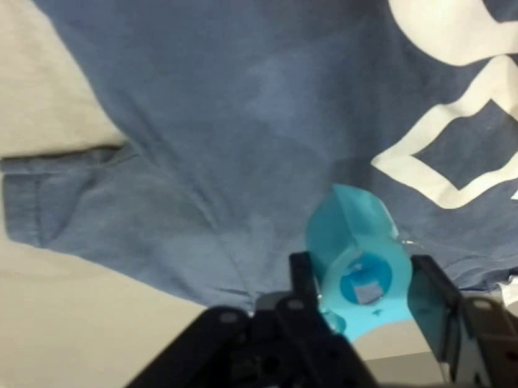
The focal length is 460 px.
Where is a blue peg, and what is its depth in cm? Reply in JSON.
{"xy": [371, 229], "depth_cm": 14.6}
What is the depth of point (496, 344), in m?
0.100
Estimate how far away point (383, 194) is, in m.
0.252
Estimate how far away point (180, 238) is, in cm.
26.8
